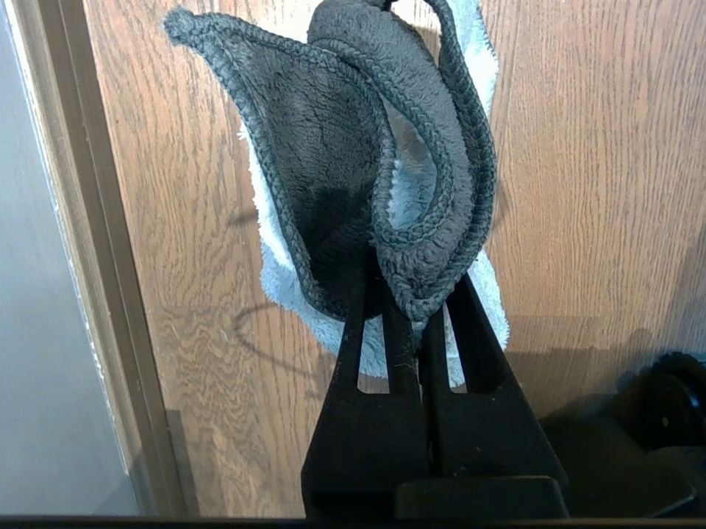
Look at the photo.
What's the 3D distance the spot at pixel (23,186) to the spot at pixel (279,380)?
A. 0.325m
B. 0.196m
A
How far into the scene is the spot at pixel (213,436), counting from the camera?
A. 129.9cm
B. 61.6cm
B
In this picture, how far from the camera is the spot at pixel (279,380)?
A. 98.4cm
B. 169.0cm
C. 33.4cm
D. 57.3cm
D
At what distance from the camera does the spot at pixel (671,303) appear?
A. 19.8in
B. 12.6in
A
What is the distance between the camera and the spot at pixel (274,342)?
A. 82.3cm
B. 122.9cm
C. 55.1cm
C
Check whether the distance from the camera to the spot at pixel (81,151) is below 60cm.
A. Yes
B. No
A
